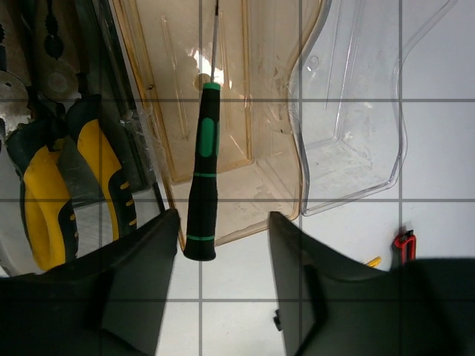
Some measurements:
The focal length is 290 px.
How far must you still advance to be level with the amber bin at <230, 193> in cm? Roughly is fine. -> The along-axis distance from the fingertips to the amber bin at <230, 193> works out to 5 cm.
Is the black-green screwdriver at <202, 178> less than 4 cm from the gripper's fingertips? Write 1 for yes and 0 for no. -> 1
